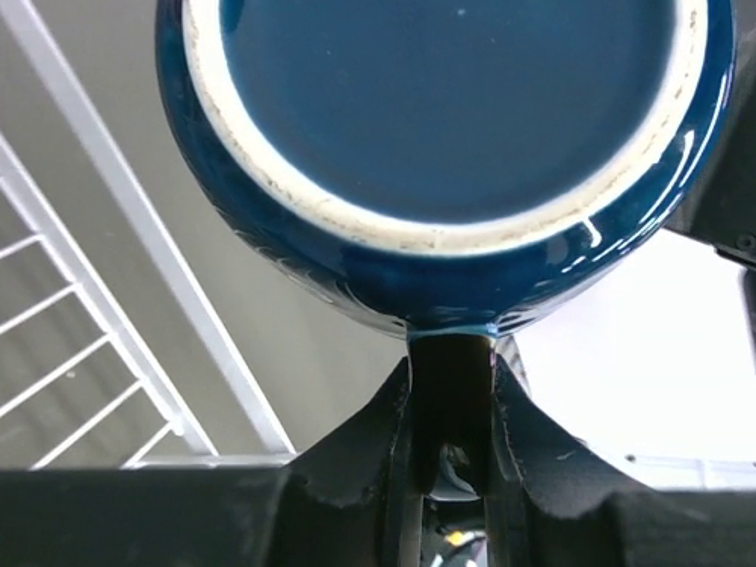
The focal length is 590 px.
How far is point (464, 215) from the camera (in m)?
0.08
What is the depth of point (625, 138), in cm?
8.0
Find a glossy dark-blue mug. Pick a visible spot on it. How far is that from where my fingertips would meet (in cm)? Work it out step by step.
Where the fingertips would meet: pixel (453, 367), depth ≈ 14.9 cm
Glossy dark-blue mug: pixel (446, 123), depth ≈ 8.1 cm
Forward = object depth − fingertip depth = 8.1 − 14.9 = -6.8 cm
Right of the fingertips ≈ -0.1 cm
Down from the fingertips ≈ -4.2 cm
Straight-line distance = √(forward² + right² + down²) = √((-6.8)² + (-0.1)² + (-4.2)²) = 8.0 cm
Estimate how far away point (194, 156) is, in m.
0.08
